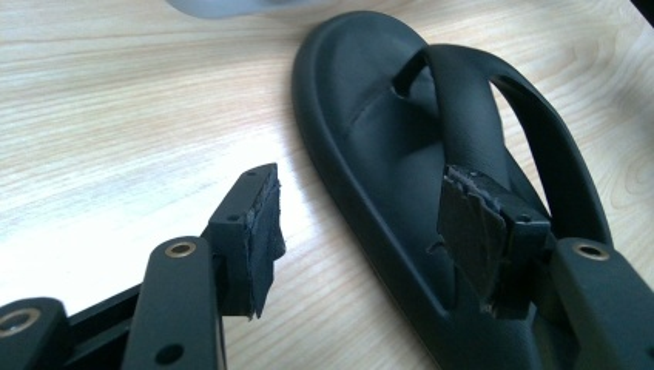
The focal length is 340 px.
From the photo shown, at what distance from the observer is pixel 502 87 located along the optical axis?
16.3cm

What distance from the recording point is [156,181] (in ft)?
0.473

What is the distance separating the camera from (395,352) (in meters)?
0.152

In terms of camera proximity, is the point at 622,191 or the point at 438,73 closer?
the point at 438,73

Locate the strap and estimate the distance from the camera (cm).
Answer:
(463, 99), 14.5 cm

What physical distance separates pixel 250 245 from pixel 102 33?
0.500 feet

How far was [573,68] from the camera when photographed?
0.308 meters

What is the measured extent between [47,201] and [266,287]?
102 millimetres

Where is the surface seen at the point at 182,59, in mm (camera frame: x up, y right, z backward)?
(65, -74, -171)

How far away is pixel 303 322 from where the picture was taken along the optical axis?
143 millimetres

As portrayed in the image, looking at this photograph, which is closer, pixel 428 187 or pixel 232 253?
pixel 232 253

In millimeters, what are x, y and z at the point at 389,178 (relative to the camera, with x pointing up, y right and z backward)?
(4, 31, -169)

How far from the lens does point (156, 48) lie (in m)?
0.168

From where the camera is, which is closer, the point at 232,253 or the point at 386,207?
the point at 232,253

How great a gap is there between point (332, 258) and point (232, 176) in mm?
61

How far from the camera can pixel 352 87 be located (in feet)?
0.597

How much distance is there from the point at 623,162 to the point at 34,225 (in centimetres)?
39.0

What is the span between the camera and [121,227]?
0.133 meters
